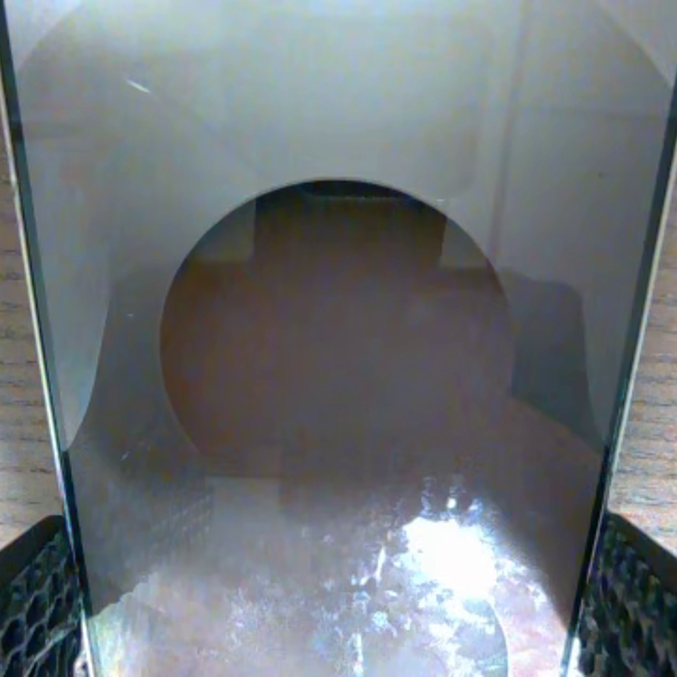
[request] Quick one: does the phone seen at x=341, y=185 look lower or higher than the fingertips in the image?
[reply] higher
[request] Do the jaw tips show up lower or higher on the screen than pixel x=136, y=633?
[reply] higher
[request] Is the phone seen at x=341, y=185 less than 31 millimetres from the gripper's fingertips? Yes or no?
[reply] no
